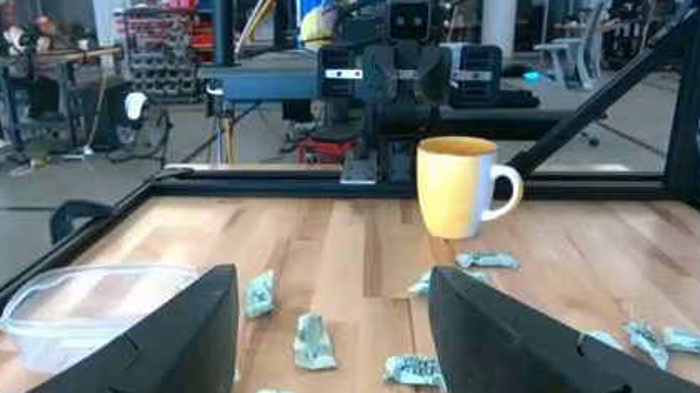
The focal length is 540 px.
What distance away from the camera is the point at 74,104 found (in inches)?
128.47

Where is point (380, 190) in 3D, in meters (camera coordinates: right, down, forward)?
(0.031, -0.006, 0.595)

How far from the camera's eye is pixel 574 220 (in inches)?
20.72

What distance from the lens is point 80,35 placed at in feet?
12.516

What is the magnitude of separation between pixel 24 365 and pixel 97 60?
3.678 metres

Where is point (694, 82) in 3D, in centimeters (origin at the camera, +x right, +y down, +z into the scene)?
(35.1, -11.8, 59.6)

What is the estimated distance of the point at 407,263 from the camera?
1.479ft

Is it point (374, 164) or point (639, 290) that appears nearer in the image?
point (639, 290)

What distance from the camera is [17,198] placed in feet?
8.507

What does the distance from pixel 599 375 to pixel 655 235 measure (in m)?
0.492

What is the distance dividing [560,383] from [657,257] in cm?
45.8

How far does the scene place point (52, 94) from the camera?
3.341 m

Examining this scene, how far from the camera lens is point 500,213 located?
0.512 meters

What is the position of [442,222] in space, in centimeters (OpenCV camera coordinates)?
(8.1, 2.3, 50.0)

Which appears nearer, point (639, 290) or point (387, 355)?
point (387, 355)

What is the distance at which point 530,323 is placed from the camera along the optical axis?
0.082 metres

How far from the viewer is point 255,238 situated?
48.6 cm

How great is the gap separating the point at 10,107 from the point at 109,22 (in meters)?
1.071

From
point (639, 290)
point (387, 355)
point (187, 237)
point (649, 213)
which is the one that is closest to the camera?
point (387, 355)

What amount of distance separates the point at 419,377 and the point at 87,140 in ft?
11.466

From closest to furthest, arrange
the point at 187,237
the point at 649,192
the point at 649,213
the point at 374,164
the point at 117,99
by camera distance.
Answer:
the point at 187,237, the point at 649,213, the point at 649,192, the point at 374,164, the point at 117,99

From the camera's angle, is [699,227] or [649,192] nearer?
[699,227]

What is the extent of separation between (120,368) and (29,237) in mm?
2577
